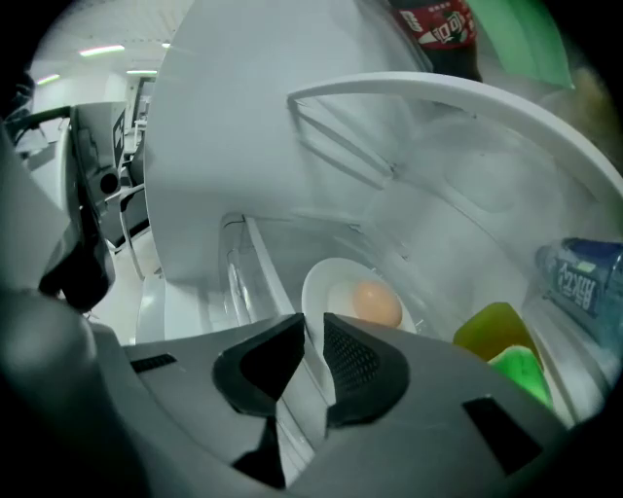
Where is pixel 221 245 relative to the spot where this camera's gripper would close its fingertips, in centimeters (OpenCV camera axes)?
(-12.6, -5.4, 8.8)

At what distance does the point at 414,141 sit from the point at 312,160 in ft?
0.82

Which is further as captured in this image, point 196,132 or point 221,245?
point 221,245

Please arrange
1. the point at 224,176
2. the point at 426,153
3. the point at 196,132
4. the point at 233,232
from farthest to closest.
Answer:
the point at 426,153
the point at 233,232
the point at 224,176
the point at 196,132

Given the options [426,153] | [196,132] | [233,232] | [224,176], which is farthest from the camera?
[426,153]

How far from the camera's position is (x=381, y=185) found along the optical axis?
0.30 m

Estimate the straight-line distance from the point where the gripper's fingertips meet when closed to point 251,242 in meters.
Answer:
0.11

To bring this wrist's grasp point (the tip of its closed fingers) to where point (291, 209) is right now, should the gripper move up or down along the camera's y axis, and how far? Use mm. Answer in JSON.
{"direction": "up", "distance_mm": 114}

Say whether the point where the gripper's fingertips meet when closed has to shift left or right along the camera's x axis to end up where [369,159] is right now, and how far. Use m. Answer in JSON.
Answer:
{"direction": "right", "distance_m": 0.109}

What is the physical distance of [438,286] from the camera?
0.766 ft

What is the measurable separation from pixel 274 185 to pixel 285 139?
6.3 centimetres

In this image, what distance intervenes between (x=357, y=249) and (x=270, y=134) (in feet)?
0.82

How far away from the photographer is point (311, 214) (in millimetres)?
266

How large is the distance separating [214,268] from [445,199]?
1.451 ft

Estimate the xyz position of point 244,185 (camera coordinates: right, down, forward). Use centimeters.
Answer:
(-8.8, -8.0, 17.4)

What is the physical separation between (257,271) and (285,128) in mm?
172

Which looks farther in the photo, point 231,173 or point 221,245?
point 221,245

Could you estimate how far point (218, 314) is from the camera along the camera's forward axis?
0.21m

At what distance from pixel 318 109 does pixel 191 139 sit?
6.00 inches

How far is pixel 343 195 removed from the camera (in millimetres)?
274

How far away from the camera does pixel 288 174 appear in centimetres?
19.5

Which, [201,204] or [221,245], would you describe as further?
[221,245]

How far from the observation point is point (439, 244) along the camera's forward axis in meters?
0.23

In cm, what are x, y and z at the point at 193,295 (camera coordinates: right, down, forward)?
(-20.8, 8.5, 20.8)

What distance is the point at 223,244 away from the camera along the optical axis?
0.612 ft

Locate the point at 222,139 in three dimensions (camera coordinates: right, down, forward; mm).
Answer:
(-98, -117, 125)

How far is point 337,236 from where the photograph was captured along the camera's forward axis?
297 mm
